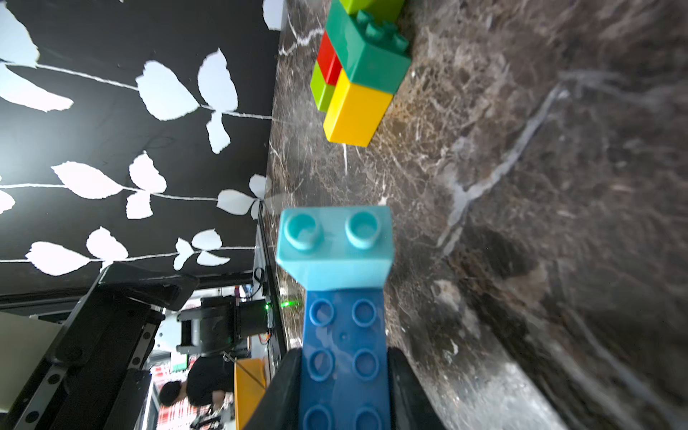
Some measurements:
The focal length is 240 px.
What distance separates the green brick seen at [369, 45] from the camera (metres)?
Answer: Estimated at 0.122 metres.
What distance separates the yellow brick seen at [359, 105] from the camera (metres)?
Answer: Estimated at 0.147 metres.
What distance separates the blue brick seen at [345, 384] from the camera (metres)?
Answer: Estimated at 0.080 metres.
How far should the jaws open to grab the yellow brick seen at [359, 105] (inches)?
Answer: roughly 1.3 inches
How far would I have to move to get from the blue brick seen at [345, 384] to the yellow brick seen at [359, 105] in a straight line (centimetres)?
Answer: Straight line: 13.4 centimetres.
